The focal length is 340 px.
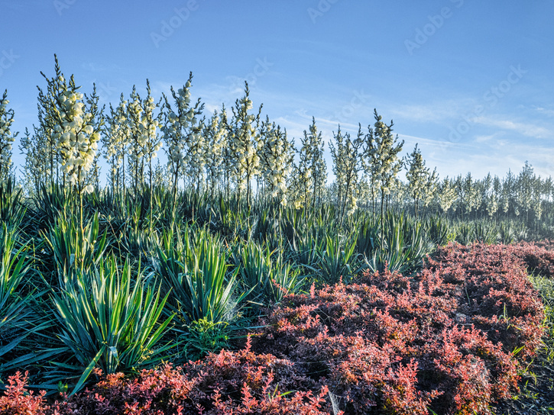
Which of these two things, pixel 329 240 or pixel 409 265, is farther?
pixel 409 265

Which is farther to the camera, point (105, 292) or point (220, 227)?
point (220, 227)

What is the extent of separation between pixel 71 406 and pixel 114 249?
3950 millimetres

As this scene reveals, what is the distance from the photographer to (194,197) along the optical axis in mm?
8272

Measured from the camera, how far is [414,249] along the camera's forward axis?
7.62 meters

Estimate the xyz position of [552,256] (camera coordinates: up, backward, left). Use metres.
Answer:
(-1.31, -9.09, -7.33)

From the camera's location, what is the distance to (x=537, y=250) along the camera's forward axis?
9656 mm

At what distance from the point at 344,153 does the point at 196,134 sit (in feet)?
26.2

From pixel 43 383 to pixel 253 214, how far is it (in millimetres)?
6436

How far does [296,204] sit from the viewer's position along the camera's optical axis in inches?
333

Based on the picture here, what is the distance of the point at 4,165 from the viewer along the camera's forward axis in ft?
37.3

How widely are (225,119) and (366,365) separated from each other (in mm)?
8304

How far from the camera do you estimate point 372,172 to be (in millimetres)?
10076

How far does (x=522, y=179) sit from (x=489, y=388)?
58.0 m

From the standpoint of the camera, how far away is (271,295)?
4.51m

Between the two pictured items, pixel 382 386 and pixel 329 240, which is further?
pixel 329 240

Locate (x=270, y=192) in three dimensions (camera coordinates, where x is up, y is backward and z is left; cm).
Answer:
(38, -875, 16)

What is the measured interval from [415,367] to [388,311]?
1.24 meters

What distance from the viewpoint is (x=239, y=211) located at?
7545 mm

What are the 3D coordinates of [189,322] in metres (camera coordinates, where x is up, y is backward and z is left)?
(-1.26, -3.70, 0.97)

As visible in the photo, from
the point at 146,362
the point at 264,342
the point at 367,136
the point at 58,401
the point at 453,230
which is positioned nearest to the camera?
the point at 58,401

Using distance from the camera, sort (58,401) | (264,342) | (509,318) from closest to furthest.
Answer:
(58,401)
(264,342)
(509,318)

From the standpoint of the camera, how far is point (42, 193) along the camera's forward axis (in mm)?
7110
